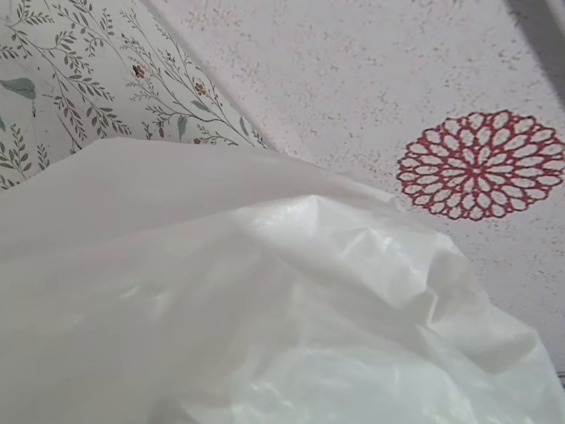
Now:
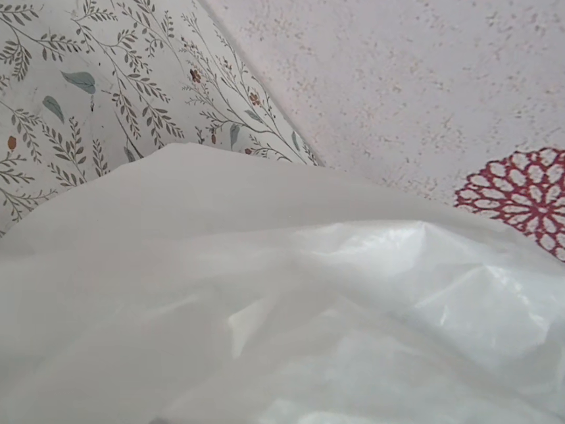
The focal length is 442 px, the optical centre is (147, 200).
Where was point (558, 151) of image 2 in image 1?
[484, 114]
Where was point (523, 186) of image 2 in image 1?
[457, 150]
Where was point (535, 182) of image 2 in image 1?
[467, 145]
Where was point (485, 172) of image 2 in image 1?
[422, 140]
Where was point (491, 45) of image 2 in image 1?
[415, 19]
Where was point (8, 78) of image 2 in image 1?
out of view
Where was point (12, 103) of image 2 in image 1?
out of view
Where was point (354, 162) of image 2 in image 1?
[303, 142]
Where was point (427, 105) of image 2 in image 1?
[365, 81]
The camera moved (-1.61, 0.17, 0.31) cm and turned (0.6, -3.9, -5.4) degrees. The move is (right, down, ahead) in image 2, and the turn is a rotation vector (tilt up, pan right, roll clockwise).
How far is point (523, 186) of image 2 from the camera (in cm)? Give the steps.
In image 1: (457, 150)
Lens distortion: small
Without the rotation = (457, 150) rotated by (-0.6, 3.9, 5.4) degrees = (507, 185)
Parallax in x = 507 - 523 = -16 px
Pixels from centre = 507 - 147 = 360 px
Depth = (focal length × move right - pixels from centre × move ahead) / parallax = (442 × (-1.61) - 360 × 0.31) / (-16) = (-711.62 - 111.6) / (-16) = -823.22 / (-16) = 51.5 cm
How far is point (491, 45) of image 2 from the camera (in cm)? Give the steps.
In image 1: (415, 19)
Lens distortion: small, but non-square pixels can throw off triangulation
Estimated depth ≈ 43.6 cm
